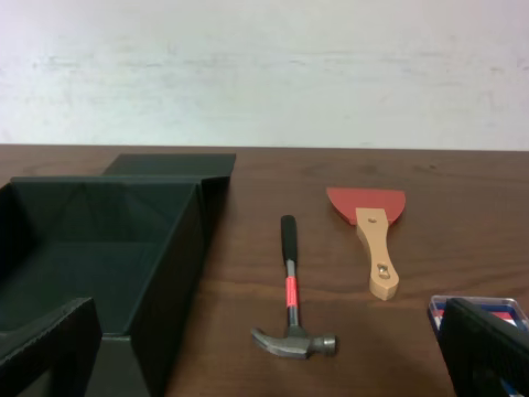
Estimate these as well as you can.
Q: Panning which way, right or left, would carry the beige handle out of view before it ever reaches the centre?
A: left
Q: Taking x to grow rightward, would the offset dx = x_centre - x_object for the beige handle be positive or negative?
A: negative
